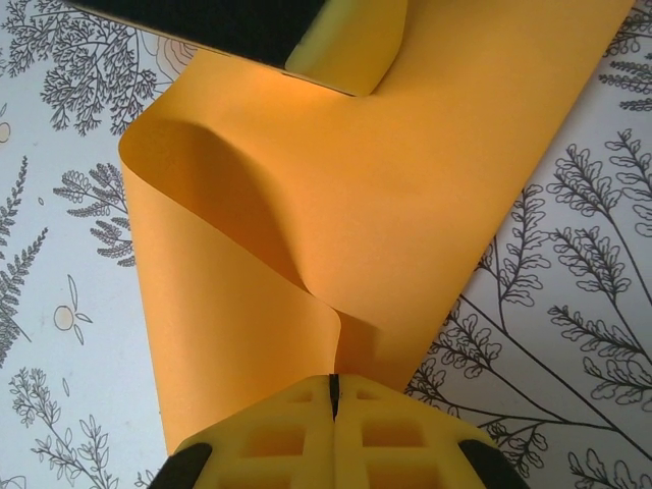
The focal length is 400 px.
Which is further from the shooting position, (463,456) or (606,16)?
(606,16)

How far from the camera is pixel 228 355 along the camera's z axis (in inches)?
3.76

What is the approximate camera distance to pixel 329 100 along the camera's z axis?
0.10 meters

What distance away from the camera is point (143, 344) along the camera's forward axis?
0.12m

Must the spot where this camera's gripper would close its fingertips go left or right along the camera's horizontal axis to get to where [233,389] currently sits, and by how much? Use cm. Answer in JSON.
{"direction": "left", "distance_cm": 2.4}

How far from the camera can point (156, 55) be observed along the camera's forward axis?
123mm

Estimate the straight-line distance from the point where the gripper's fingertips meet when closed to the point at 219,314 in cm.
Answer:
3.4

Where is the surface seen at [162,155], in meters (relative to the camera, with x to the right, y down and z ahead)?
(-0.045, -0.024, 0.107)

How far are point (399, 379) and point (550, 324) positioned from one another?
0.04 metres

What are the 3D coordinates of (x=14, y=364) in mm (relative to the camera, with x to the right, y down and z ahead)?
(-105, 40, 132)

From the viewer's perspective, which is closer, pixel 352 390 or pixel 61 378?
pixel 352 390

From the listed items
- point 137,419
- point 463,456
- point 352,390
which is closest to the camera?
point 463,456

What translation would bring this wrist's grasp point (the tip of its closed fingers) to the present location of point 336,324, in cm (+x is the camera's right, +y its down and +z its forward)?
(0.1, -1.7, 0.2)

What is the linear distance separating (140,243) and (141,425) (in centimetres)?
5.3

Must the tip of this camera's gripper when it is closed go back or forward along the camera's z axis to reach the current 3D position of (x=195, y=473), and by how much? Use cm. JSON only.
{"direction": "back", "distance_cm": 3.7}

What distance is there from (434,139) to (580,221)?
0.117 feet

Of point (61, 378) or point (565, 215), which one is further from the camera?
point (61, 378)

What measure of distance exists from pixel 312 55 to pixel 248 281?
55mm

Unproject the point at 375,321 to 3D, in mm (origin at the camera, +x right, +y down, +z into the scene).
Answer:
(11, 18, 93)

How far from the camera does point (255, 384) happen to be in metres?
0.10

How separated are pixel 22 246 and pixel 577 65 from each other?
17.0 cm

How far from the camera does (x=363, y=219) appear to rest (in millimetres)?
94

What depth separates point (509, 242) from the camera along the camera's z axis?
0.09m

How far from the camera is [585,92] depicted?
8.5 centimetres

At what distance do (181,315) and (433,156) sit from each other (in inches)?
2.78

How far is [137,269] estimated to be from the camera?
0.355 ft

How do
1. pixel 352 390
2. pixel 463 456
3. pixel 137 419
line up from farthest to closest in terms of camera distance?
pixel 137 419 → pixel 352 390 → pixel 463 456
